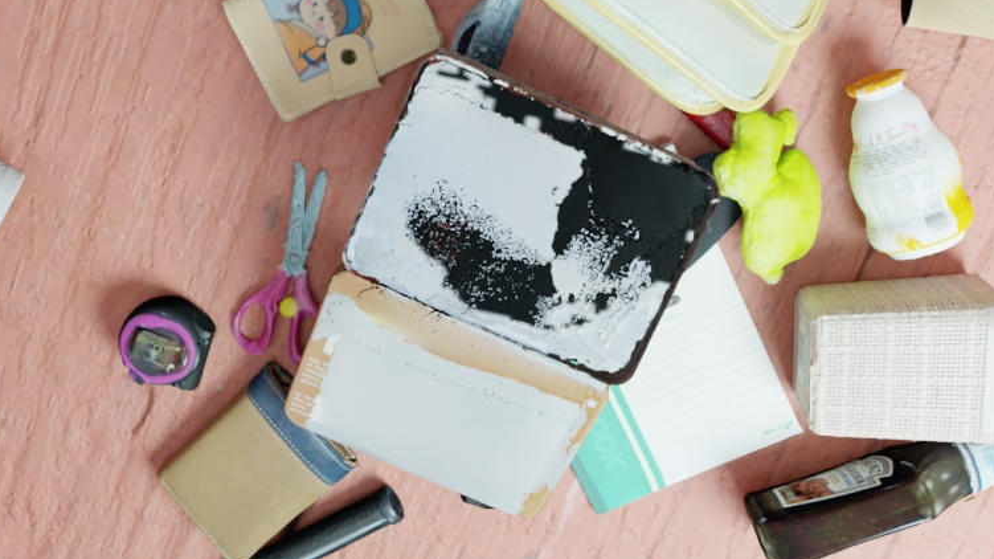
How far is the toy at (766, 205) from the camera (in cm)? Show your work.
Edge pixels: (743, 112), (796, 261)
Actual span across the line of sight ≈ 9.5 cm
Span in the image = √((796 − 743)² + (261 − 112)²) = 158 px
Focal length ≈ 1210 px
Distance = focal length × actual span / span in the image = 1210 × 9.5 / 158 = 72.8 cm
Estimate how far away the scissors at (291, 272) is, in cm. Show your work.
Edge pixels: (327, 172), (255, 356)
Actual span across the line of sight ≈ 12.7 cm
Span in the image = √((327 − 255)² + (356 − 172)²) = 198 px
Distance = focal length × actual span / span in the image = 1210 × 12.7 / 198 = 77.6 cm
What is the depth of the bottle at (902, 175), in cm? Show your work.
Edge pixels: (878, 73), (927, 256)
Actual span across the line of sight ≈ 11.3 cm
Span in the image = √((927 − 878)² + (256 − 73)²) = 189 px
Distance = focal length × actual span / span in the image = 1210 × 11.3 / 189 = 72.3 cm
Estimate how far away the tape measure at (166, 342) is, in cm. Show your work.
Edge pixels: (117, 341), (212, 341)
Actual span across the line of sight ≈ 6.1 cm
Span in the image = 212 − 117 = 95 px
Distance = focal length × actual span / span in the image = 1210 × 6.1 / 95 = 77.7 cm
